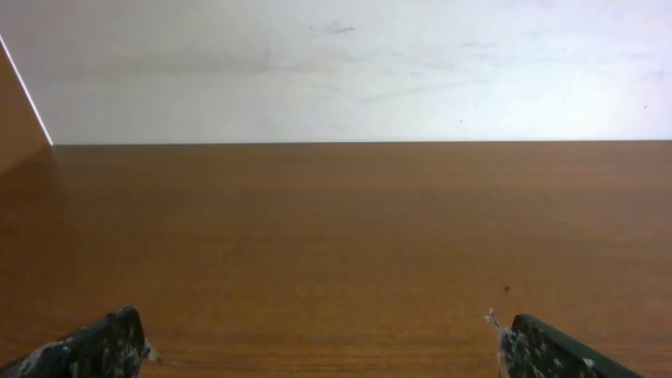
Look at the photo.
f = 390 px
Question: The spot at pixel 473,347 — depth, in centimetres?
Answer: The depth is 27.9cm.

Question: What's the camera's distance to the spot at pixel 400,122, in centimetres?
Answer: The camera is 61.3cm from the spot at pixel 400,122.

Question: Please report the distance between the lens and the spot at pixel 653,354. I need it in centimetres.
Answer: That's 26.9cm.

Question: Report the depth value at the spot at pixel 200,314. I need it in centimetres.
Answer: 31.5cm, roughly.

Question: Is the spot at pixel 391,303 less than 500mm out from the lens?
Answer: Yes.

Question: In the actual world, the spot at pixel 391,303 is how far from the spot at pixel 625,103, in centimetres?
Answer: roughly 51.0cm

